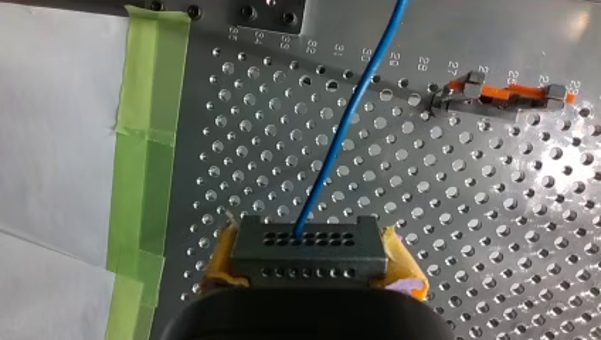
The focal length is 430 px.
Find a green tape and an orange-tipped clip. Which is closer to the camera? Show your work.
Green tape: at (145, 142), depth ≈ 34.4 cm
Orange-tipped clip: at (508, 94), depth ≈ 14.6 cm
Compare the depths: 14.6 < 34.4
Answer: orange-tipped clip
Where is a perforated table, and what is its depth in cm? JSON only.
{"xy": [496, 213], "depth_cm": 30.7}
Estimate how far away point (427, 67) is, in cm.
29.9
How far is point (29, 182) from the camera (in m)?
0.37
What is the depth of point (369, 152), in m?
0.32
